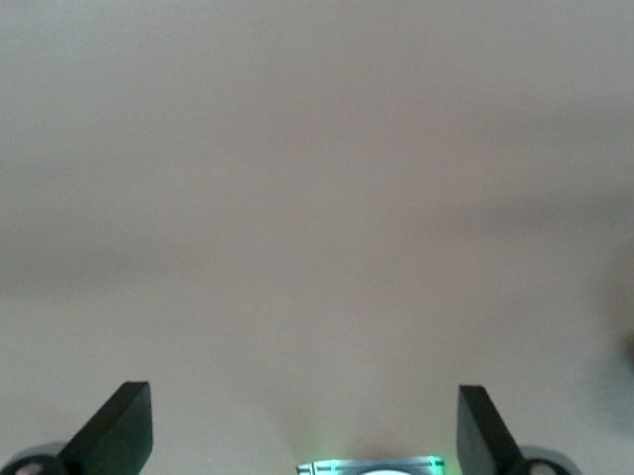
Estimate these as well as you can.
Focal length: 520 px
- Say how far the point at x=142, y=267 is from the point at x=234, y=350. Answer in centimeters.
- About 15.0 centimeters
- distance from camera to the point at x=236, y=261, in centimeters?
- About 59.9 centimeters
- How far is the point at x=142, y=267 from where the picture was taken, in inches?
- About 24.0 inches
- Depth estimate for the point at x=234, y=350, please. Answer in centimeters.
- About 64.8 centimeters
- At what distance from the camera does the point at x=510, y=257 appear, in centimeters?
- About 57.3 centimeters
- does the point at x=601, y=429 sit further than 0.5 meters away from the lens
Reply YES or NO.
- YES
